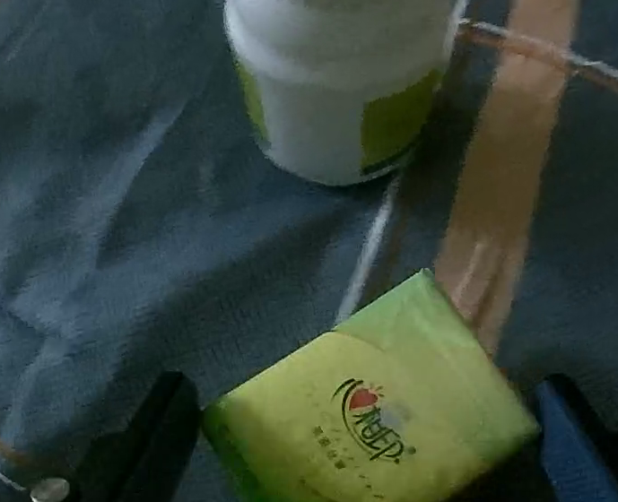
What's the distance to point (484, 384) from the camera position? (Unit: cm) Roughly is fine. 10 centimetres
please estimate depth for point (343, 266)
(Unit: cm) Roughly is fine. 16 centimetres
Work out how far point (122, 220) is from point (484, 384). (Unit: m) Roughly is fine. 0.12 metres
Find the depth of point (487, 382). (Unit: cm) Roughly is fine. 10 centimetres
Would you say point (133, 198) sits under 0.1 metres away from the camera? no
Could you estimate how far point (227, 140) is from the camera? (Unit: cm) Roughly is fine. 18 centimetres
